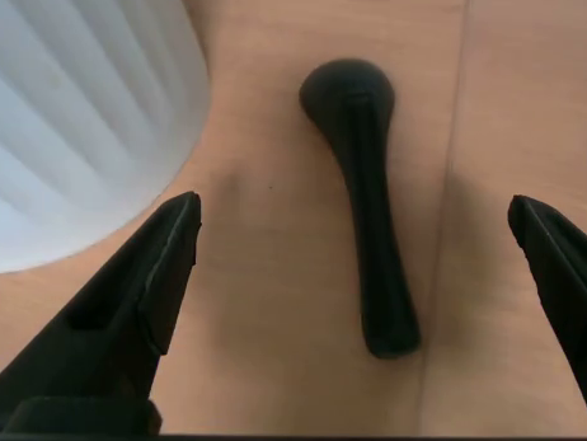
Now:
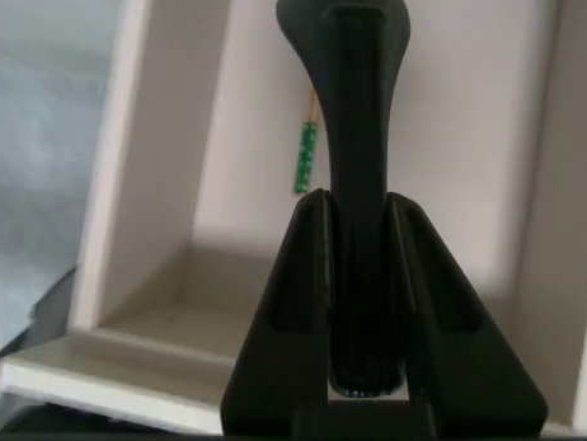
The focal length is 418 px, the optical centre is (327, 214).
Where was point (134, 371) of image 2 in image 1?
out of view
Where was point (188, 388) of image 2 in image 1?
out of view
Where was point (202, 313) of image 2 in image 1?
out of view
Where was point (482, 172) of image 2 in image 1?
out of view
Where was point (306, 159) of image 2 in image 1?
out of view
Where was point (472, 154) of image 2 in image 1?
out of view
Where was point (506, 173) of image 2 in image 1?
out of view
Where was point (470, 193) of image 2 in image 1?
out of view
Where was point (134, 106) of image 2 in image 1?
out of view
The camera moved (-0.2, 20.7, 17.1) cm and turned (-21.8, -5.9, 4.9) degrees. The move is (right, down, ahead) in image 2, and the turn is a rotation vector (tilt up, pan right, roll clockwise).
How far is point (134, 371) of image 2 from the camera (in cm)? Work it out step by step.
In image 1: out of view, so can't triangulate
Depth by eye ≈ 28.1 cm
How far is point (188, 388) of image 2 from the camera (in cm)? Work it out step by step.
In image 1: out of view, so can't triangulate
Depth by eye ≈ 27.2 cm
